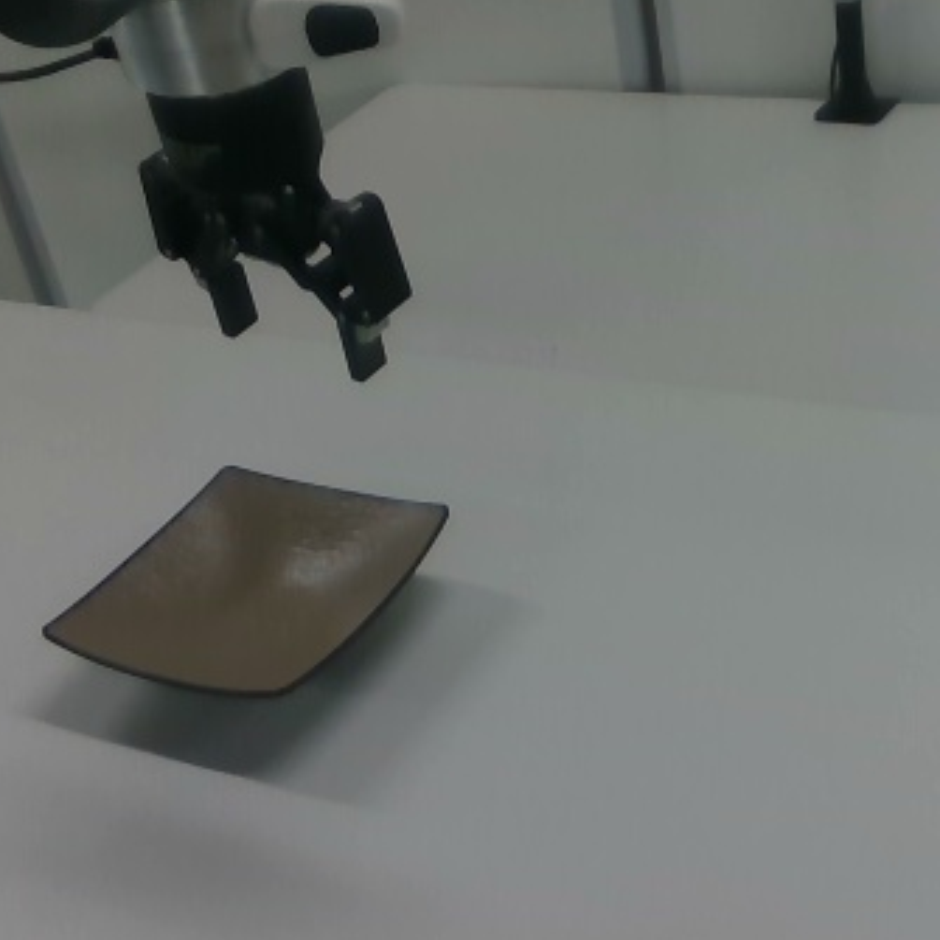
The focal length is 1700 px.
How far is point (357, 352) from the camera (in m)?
0.864
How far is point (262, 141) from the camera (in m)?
0.789
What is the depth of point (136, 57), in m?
0.760
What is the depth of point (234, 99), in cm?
78.4
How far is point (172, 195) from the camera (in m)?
0.868
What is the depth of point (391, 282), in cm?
83.9
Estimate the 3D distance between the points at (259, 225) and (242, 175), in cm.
3.6
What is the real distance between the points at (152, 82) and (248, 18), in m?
0.055
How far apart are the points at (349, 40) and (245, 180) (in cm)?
8.3
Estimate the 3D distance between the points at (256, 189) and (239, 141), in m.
0.025
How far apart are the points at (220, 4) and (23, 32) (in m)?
0.102
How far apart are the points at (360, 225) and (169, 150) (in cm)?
9.5
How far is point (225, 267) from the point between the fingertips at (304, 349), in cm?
5.9
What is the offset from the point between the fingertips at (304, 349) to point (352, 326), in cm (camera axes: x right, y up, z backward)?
3.3, 0.8, 4.9
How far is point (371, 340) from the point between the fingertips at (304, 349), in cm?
6.1
